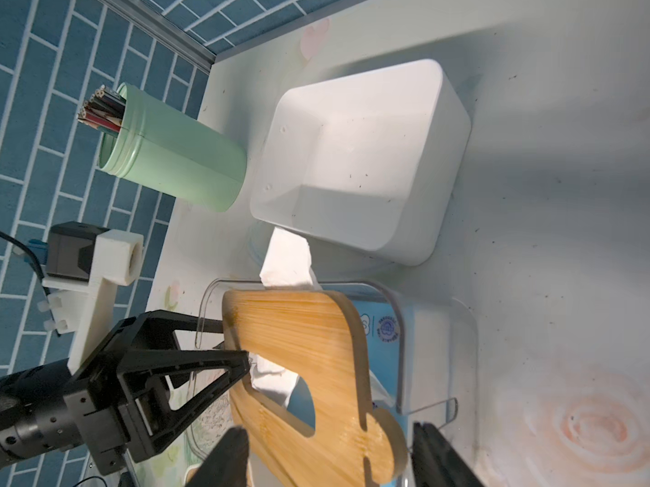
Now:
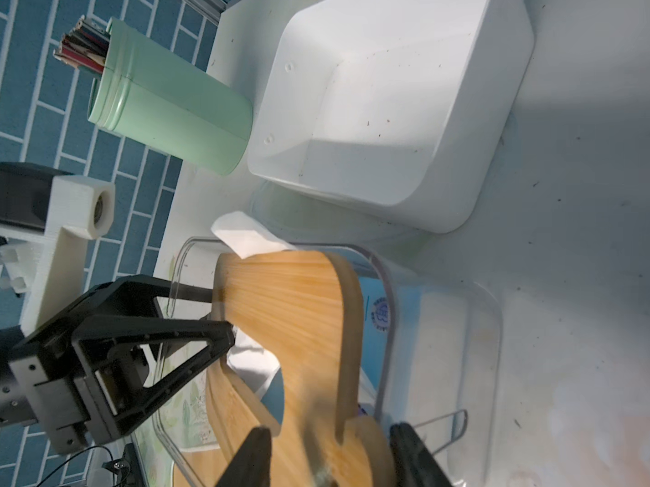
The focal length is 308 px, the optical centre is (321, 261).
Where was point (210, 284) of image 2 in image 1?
[220, 317]
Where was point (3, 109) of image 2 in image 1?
[6, 154]
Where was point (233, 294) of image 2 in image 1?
[248, 327]
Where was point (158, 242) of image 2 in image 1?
[152, 272]
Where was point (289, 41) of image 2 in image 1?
[283, 109]
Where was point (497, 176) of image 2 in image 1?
[450, 223]
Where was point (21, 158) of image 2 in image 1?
[21, 199]
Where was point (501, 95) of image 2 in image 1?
[449, 165]
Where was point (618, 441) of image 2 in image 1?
[539, 414]
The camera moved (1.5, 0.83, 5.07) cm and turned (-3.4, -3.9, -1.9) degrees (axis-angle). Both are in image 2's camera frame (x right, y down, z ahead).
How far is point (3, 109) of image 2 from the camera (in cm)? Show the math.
Same point in image 1: (6, 154)
Lens distortion: small, but non-square pixels can throw off triangulation
Depth ≈ 47.2 cm
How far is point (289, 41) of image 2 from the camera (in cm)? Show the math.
Same point in image 1: (283, 109)
Lens distortion: small, but non-square pixels can throw off triangulation
Depth ≈ 26.7 cm
